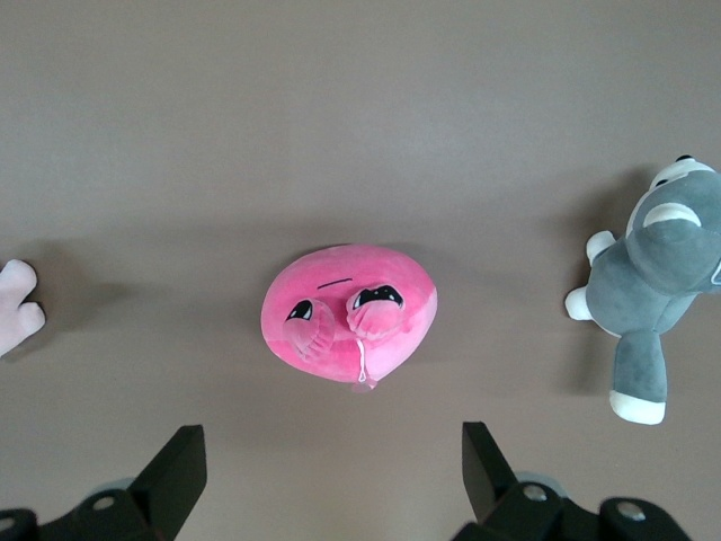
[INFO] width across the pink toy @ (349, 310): 6.5 inches
